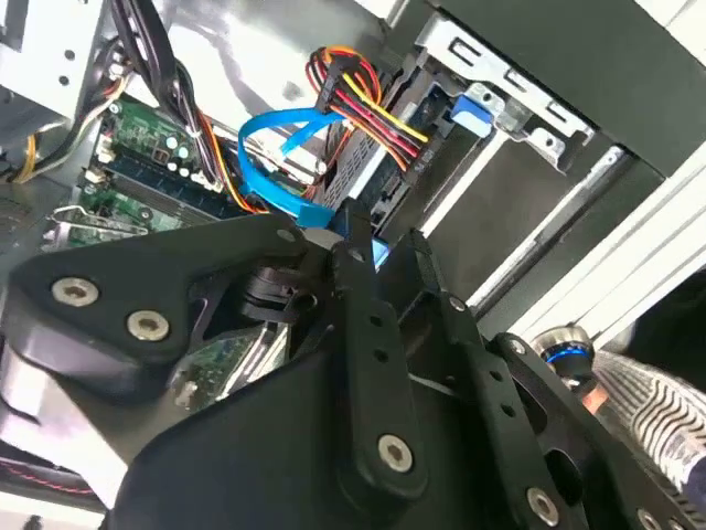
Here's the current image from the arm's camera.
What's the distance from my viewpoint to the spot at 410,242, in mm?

144 mm

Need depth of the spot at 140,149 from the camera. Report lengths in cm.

33.0 cm

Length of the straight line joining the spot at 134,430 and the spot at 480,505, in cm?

5.5 cm

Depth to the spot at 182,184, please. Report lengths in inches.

13.6 in

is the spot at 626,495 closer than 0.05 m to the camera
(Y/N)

N

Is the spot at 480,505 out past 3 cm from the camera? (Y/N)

Y

